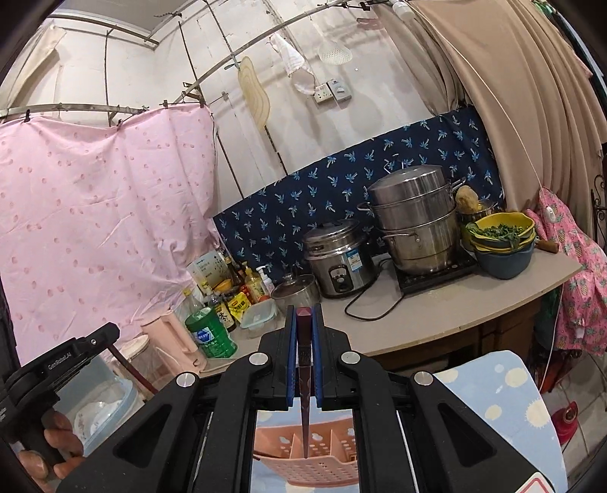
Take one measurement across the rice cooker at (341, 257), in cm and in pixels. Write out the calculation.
Actual size ≈ 22.5 cm
Opposite edges: (310, 266), (368, 250)
Apparent size = √((368 − 310)² + (266 − 250)²) = 60 px
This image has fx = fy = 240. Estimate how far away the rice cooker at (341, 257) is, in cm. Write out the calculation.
Distance = focal length × actual size / apparent size = 240 × 22.5 / 60 = 90.0 cm
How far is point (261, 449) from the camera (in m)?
0.28
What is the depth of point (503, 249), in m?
0.47
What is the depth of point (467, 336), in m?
0.58
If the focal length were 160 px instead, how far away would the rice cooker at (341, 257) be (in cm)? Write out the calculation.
Distance = focal length × actual size / apparent size = 160 × 22.5 / 60 = 60.0 cm
